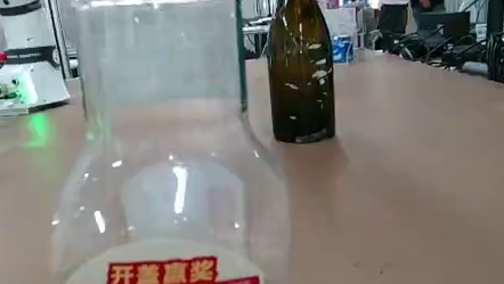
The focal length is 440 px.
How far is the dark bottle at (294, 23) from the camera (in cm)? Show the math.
True size ≈ 6.9 cm
Opposite edges: (270, 25), (323, 22)
Size in the image = √((323 - 270)² + (25 - 22)²) = 53 px
Depth = focal length · true size / size in the image = 440 · 6.9 / 53 = 57.3 cm
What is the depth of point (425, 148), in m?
0.511
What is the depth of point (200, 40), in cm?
9.8
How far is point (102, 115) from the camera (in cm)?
9.8
